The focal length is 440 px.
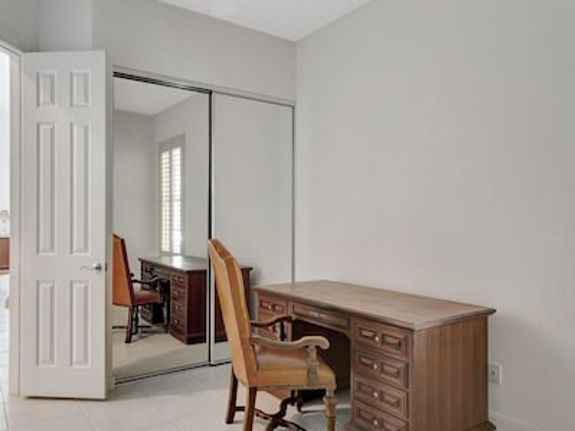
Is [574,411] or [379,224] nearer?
[574,411]

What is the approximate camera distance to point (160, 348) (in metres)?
3.80

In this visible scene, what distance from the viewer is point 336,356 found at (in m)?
3.32

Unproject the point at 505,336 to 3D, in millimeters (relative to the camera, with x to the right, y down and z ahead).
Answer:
(1263, 710, 2754)

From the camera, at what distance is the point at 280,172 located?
438 centimetres

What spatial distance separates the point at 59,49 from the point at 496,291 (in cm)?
340

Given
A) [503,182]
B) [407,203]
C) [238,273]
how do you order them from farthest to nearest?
[407,203] > [503,182] > [238,273]

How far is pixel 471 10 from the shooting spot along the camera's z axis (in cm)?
289

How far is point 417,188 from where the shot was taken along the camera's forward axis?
3216 millimetres

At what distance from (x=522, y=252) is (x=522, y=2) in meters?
1.44

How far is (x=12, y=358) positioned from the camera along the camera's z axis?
9.68 ft

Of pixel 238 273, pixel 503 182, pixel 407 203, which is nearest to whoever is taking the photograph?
pixel 238 273

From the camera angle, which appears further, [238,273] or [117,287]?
[117,287]

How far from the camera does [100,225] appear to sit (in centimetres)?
298

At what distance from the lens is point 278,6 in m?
3.56

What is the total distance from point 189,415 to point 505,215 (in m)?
2.32

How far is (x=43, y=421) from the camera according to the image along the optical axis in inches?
103

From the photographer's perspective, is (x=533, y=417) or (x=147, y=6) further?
(x=147, y=6)

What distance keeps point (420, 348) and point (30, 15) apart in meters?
3.40

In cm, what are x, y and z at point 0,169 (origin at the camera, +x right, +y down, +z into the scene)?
(-567, -91, 802)

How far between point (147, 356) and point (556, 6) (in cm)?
370

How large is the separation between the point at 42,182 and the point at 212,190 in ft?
4.65

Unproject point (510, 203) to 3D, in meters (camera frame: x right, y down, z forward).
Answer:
(1.29, -0.07, 2.73)
